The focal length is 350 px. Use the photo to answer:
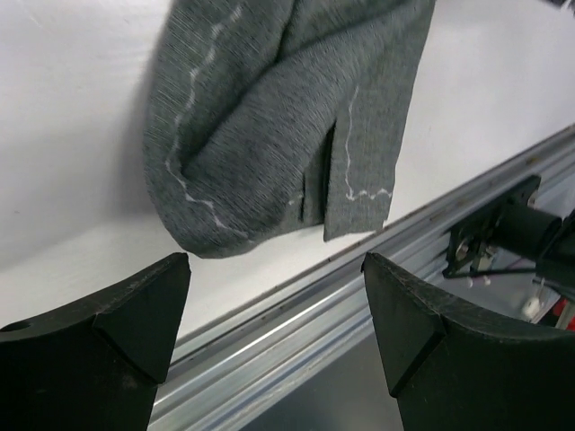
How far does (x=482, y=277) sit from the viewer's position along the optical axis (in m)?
0.494

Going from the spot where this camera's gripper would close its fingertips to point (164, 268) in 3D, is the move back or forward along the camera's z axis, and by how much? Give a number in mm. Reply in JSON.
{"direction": "back", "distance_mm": 29}

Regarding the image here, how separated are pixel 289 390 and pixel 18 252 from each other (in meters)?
0.252

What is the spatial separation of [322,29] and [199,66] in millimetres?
67

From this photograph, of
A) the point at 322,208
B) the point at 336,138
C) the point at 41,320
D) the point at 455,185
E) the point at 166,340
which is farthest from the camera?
the point at 455,185

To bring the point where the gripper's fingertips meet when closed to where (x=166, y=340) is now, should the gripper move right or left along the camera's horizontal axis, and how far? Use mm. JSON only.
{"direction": "left", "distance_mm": 37}

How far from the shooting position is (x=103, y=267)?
0.572 feet

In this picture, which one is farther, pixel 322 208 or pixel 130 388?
pixel 322 208

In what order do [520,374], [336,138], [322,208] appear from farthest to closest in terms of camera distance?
[322,208] > [336,138] > [520,374]

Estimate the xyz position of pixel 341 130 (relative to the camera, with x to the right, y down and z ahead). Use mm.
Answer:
(31, -54, 211)

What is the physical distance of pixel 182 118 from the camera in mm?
168

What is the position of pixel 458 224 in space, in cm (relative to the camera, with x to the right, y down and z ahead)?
(19.2, 0.5, 39.9)

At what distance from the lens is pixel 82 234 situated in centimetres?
16.3

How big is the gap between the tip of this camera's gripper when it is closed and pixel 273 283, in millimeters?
109

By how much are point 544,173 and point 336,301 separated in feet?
1.292

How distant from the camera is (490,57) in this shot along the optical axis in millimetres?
310

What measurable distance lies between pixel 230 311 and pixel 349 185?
0.383ft

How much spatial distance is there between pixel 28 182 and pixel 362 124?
17.8cm

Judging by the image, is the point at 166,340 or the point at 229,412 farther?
the point at 229,412

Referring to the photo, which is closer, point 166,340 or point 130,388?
point 130,388

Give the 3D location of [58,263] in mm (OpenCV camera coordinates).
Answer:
(-107, 20, 161)

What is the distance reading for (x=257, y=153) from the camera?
0.163 metres

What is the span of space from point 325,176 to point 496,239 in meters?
0.331

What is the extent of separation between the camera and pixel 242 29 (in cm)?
16.4

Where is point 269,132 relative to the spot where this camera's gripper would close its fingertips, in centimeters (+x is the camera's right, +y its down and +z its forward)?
(-0.3, -5.7, 1.2)

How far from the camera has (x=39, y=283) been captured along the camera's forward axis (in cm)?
16.0

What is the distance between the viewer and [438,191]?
1.137 feet
